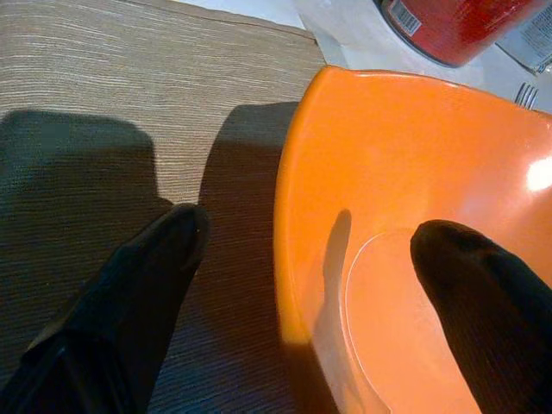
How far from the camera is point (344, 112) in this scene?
0.398ft

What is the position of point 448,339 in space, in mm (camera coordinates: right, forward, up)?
(43, 88, -34)

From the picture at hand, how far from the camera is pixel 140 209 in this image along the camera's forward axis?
0.412 ft

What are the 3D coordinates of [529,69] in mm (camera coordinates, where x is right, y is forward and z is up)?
(265, 364, 145)

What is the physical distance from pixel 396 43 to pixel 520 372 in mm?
274

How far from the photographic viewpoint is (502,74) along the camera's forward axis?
13.18 inches

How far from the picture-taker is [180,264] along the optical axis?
86 mm

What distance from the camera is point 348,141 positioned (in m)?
0.126

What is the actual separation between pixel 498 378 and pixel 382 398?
0.068 metres

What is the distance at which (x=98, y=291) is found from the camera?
0.063 m

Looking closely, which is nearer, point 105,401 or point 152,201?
point 105,401

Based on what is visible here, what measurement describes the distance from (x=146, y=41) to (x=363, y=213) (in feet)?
0.416

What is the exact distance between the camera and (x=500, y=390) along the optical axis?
2.72 inches

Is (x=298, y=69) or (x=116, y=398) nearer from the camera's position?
(x=116, y=398)

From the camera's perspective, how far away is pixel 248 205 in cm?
14.4

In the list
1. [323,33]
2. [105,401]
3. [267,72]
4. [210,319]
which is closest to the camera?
[105,401]

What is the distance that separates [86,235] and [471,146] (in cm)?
16.6

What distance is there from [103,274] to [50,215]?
0.204 feet

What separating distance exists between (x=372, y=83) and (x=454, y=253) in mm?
72

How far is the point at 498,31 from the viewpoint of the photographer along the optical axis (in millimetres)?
252

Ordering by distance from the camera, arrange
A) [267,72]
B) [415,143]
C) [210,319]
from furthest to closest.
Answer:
[267,72], [415,143], [210,319]

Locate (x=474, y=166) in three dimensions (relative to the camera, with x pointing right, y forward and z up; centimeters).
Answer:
(9.5, 16.7, 2.0)
